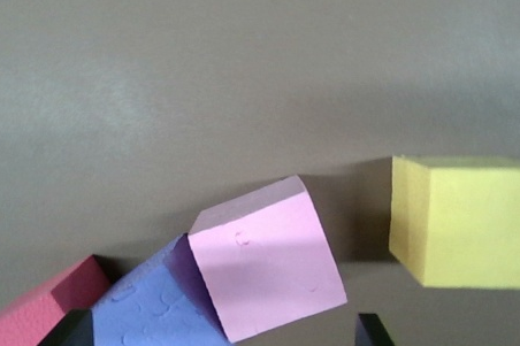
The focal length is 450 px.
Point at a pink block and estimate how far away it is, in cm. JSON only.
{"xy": [266, 263], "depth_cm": 21.9}
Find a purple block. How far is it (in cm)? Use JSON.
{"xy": [159, 336], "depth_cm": 22.6}
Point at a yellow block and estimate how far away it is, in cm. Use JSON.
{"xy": [473, 220], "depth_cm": 21.3}
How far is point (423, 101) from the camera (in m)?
0.266
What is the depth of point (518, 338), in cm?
28.3
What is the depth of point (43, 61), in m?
0.268
